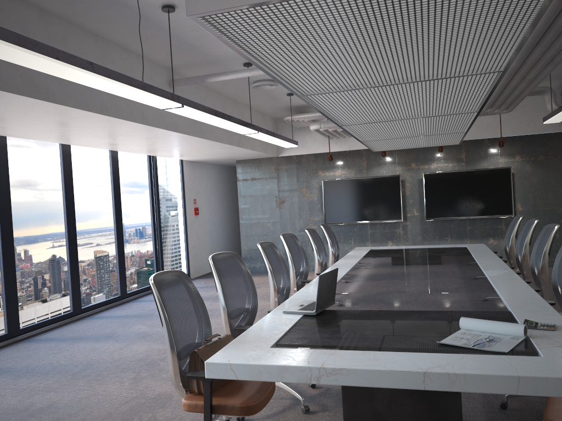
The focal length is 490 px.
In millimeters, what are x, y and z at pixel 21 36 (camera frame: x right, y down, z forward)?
(-1401, -939, 2624)

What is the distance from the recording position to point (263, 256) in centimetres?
461

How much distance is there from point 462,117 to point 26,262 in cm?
562

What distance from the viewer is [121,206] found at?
8360 millimetres

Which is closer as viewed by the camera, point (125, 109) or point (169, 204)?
point (125, 109)

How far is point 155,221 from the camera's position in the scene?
9353 millimetres

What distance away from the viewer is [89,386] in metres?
4.36

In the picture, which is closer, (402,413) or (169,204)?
(402,413)

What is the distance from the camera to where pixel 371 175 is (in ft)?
33.1

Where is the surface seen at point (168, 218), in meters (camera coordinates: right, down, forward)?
(-2.26, 0.17, 9.74)

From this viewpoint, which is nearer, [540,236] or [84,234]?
[540,236]

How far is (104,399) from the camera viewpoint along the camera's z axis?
405 centimetres

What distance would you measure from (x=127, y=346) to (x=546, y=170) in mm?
7986

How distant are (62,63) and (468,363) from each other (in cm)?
278

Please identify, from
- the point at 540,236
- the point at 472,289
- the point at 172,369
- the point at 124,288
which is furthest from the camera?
the point at 124,288

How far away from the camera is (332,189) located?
10.2m

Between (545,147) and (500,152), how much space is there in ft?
2.56

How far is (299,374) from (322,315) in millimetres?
1037

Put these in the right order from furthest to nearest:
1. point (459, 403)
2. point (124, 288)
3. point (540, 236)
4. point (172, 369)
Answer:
point (124, 288) > point (540, 236) > point (172, 369) > point (459, 403)

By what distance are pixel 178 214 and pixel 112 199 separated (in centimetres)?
210

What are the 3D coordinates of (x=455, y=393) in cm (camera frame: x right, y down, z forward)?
(90, 95, 252)

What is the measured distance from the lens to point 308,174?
413 inches

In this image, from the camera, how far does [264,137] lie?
6691mm
